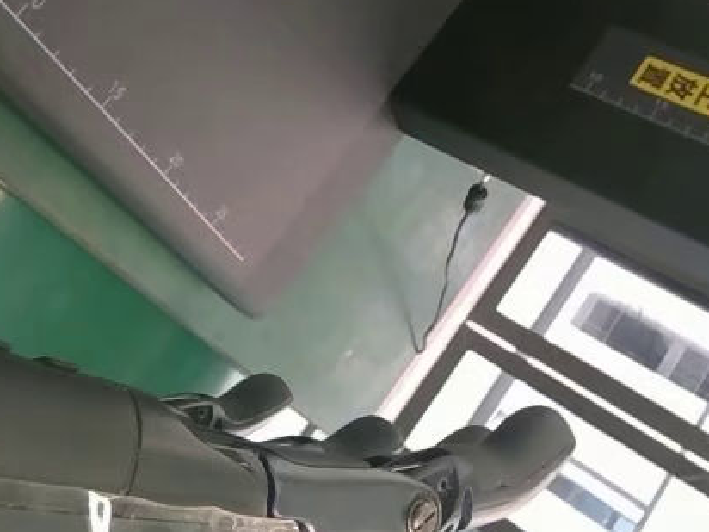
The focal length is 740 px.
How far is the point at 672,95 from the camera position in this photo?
12.60 inches

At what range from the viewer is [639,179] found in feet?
1.021

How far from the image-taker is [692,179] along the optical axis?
0.997 ft

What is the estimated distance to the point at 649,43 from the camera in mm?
333

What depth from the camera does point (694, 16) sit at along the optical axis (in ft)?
1.091

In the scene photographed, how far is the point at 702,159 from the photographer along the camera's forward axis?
1.003 feet

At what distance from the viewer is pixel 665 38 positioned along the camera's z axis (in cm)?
33.2

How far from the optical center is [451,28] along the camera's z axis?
1.205 ft
